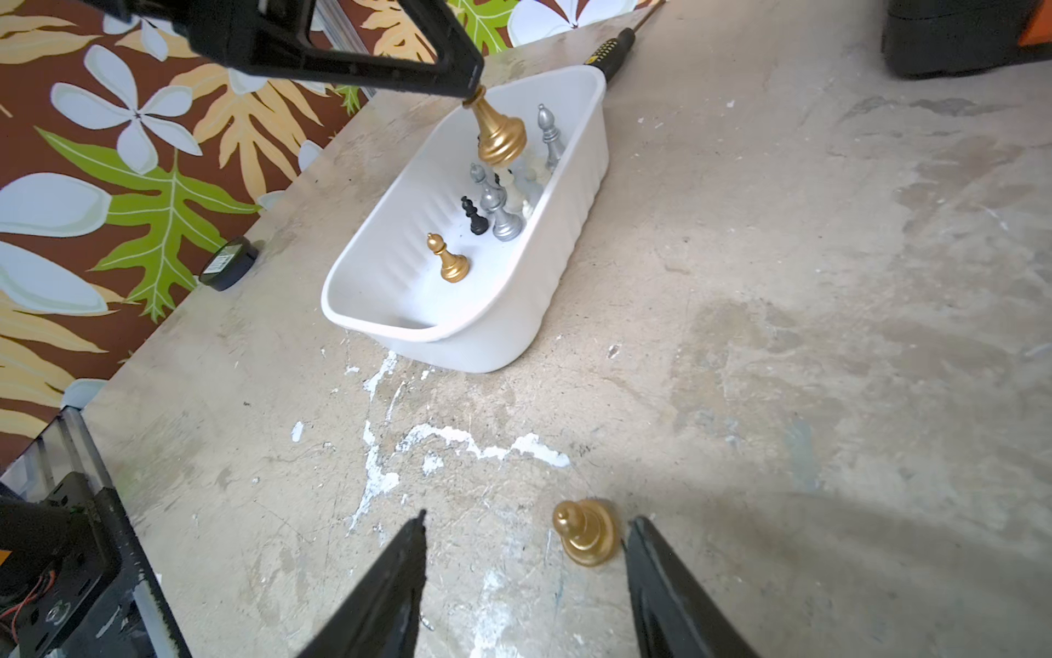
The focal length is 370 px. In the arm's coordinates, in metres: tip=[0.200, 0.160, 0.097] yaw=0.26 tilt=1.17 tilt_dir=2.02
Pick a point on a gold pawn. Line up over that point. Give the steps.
Gold pawn: at (587, 532)
Where the gripper would land: (609, 582)
Offset right in the picture ≈ -0.003 m
Offset up in the picture ≈ 0.014 m
Picture right, in the arm's axes = (cos(yaw), sin(yaw)) = (cos(0.26), sin(0.26)) = (0.966, 0.257)
Picture up, in the arm's axes = (-sin(yaw), cos(yaw)) = (-0.257, 0.966)
Move = offset right · picture right + offset up · picture up = -0.003 · (0.966, 0.257) + 0.014 · (-0.257, 0.966) = (-0.006, 0.013) m
New position = tip + move = (0.200, 0.160) + (-0.006, 0.013) = (0.194, 0.173) m
Length of the move = √((-0.006)² + 0.013²) = 0.014 m
Lined up before moving (within 0.02 m)? 0.014 < 0.02, so yes
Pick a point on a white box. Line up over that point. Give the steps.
White box: at (513, 318)
Where the gripper would land: (609, 582)
Offset right in the picture ≈ -0.032 m
Offset up in the picture ≈ 0.118 m
Picture right, in the arm's axes = (cos(yaw), sin(yaw)) = (cos(0.26), sin(0.26)) = (0.966, 0.257)
Picture up, in the arm's axes = (-sin(yaw), cos(yaw)) = (-0.257, 0.966)
Move = offset right · picture right + offset up · picture up = -0.032 · (0.966, 0.257) + 0.118 · (-0.257, 0.966) = (-0.061, 0.106) m
New position = tip + move = (0.200, 0.160) + (-0.061, 0.106) = (0.139, 0.266) m
Length of the move = √((-0.061)² + 0.106²) = 0.122 m
Lined up before moving (within 0.02 m)? 0.122 ≥ 0.02, so no
